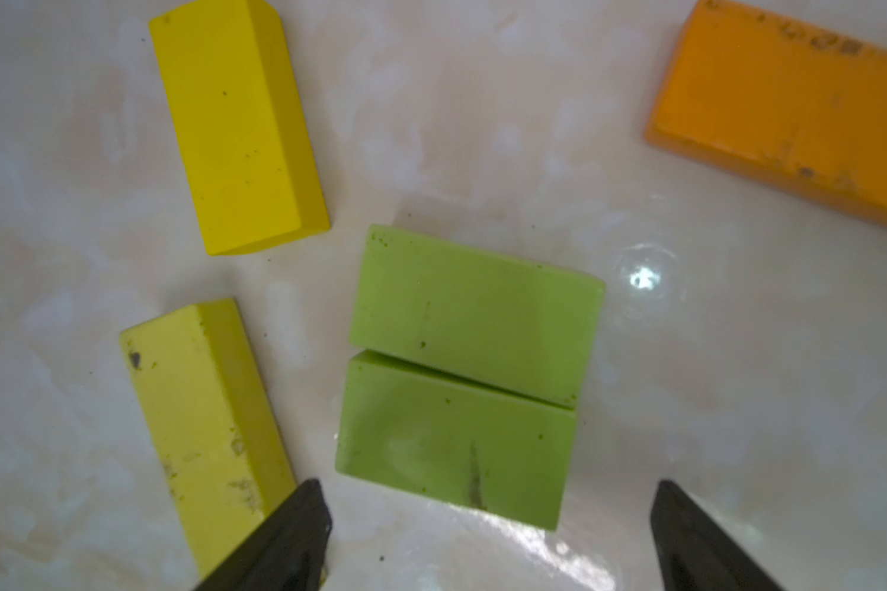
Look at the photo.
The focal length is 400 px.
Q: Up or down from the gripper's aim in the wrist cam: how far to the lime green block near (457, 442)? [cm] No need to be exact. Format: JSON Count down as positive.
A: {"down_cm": -1}
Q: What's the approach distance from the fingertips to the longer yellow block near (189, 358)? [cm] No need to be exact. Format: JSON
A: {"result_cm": 3}
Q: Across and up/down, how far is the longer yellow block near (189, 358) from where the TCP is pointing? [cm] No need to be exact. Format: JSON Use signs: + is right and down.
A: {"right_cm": -9, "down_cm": -2}
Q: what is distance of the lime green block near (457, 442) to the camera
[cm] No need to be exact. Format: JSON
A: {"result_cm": 10}
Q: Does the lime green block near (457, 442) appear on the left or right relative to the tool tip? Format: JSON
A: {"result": "left"}
